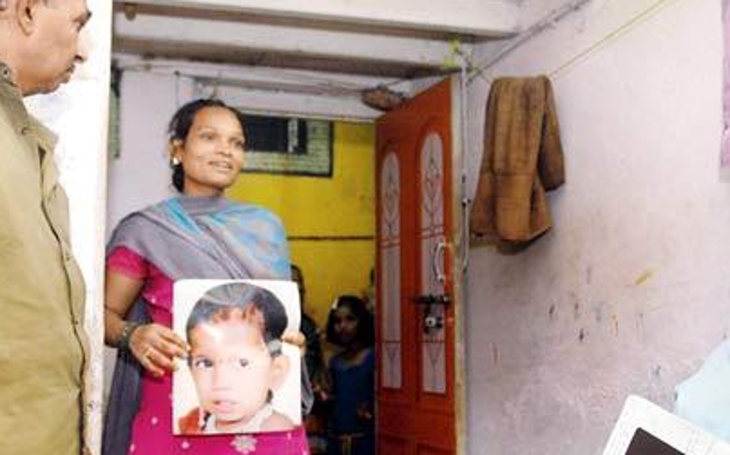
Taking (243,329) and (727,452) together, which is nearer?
(727,452)

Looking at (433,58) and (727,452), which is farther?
(433,58)

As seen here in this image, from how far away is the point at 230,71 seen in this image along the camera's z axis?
172 inches

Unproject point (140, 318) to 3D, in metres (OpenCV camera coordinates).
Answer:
(-0.59, 0.24, 2.43)

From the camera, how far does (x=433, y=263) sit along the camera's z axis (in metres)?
3.92

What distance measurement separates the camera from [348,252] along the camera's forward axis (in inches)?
256

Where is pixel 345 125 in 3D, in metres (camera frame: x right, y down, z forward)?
(-0.14, -0.71, 6.43)

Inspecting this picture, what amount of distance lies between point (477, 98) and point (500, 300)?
0.87 m

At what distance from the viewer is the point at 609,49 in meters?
2.86

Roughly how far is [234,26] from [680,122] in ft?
6.66

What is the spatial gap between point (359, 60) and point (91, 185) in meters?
2.01

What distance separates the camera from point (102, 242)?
7.44ft

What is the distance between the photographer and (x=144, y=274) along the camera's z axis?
7.81 feet

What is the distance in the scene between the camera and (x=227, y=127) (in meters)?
2.49

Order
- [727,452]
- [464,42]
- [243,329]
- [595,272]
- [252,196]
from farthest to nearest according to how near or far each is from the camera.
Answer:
[252,196] > [464,42] > [595,272] > [243,329] > [727,452]

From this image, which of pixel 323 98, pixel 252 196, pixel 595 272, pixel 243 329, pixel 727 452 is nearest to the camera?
pixel 727 452

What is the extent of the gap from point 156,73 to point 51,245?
285 cm

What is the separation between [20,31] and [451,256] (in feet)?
7.85

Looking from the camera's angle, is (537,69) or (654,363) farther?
(537,69)

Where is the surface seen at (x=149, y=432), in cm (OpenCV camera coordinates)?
(-55, 53, 233)

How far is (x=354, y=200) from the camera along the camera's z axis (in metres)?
6.50

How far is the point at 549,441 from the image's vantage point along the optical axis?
3.08 meters

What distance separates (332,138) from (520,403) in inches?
136
